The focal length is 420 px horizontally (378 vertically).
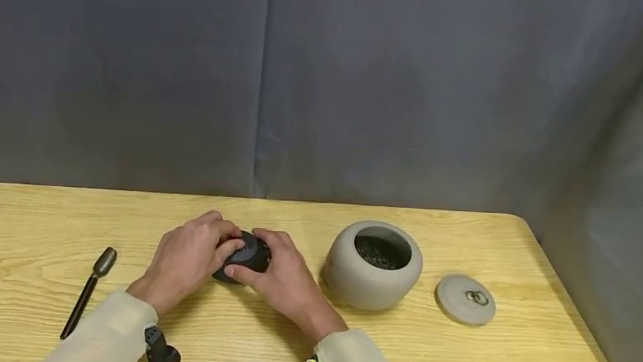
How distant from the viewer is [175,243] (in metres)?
0.471

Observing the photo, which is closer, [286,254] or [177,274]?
[177,274]

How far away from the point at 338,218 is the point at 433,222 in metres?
0.166

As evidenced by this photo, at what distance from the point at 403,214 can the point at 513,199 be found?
0.598 feet

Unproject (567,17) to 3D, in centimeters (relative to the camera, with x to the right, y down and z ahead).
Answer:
(27.9, -20.6, 53.3)

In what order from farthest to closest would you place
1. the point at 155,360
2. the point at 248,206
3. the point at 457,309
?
the point at 248,206 > the point at 457,309 > the point at 155,360

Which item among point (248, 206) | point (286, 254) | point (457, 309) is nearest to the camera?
point (286, 254)

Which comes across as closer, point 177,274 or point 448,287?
point 177,274

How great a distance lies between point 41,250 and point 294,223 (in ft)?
1.226

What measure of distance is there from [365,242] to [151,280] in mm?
302

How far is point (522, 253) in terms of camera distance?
0.735 metres

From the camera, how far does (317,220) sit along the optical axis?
68.6cm

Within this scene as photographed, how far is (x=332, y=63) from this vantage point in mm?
537

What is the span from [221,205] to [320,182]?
0.561 ft

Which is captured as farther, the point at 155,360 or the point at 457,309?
the point at 457,309

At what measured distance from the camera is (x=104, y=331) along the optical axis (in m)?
0.357

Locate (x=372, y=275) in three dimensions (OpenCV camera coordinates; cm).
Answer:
(6.2, 12.8, 52.4)

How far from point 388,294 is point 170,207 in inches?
14.81

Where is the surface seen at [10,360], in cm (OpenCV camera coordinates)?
(-36.4, 23.3, 44.4)

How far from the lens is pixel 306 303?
482mm

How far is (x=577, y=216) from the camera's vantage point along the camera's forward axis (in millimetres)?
656

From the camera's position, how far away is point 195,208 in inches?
26.98

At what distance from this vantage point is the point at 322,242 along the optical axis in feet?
2.153
